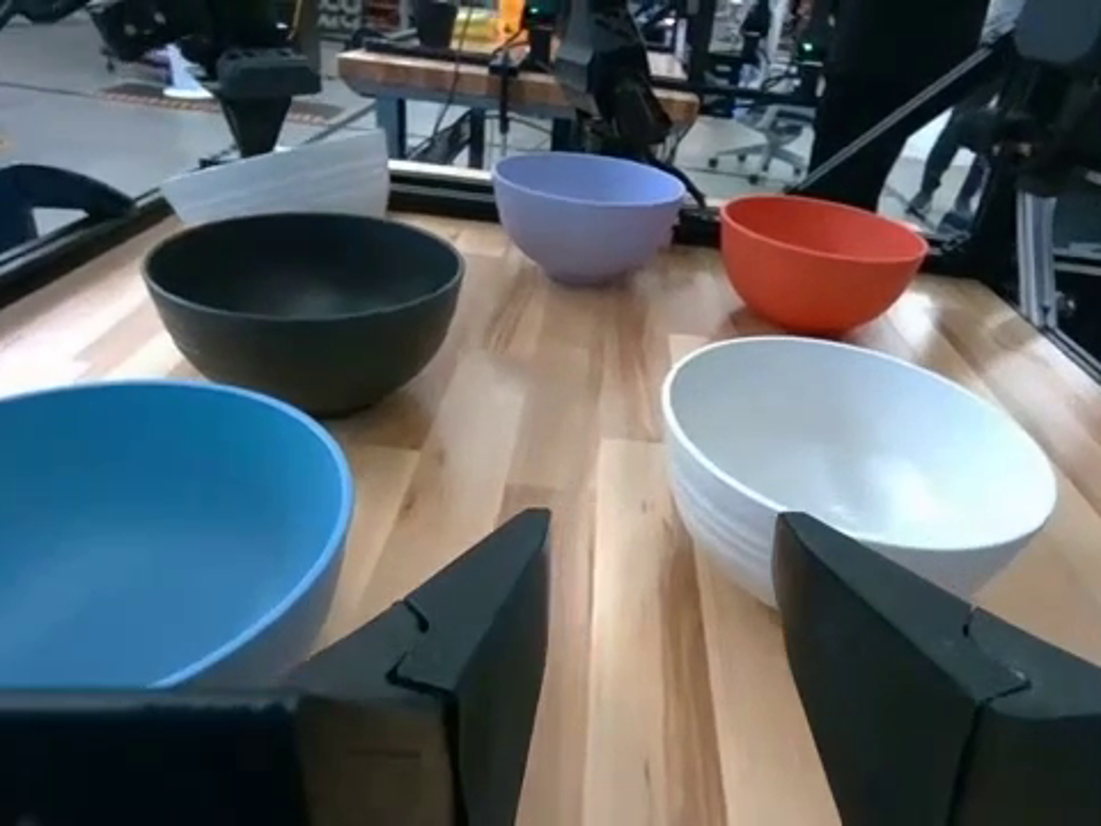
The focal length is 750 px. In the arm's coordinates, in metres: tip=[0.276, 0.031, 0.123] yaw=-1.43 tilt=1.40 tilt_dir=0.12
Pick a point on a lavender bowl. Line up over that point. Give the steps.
Lavender bowl: at (586, 205)
Where the gripper would land: below the image
Error right in the image ≈ -0.019 m
Error up in the image ≈ 0.426 m
Image right, in the arm's axes = (cos(yaw), sin(yaw)) = (cos(-1.43), sin(-1.43)) = (0.140, -0.990)
Image up, in the arm's axes = (-sin(yaw), cos(yaw)) = (0.990, 0.140)
Move = error right * image right + error up * image up = -0.019 * (0.140, -0.990) + 0.426 * (0.990, 0.140) = (0.419, 0.078) m
Goal = tip + move = (0.276, 0.031) + (0.419, 0.078) = (0.695, 0.109) m
Distance to move = sqrt(0.419^2 + 0.078^2) = 0.426 m
Lined up before moving (within 0.02 m)? 0.426 >= 0.02, so no
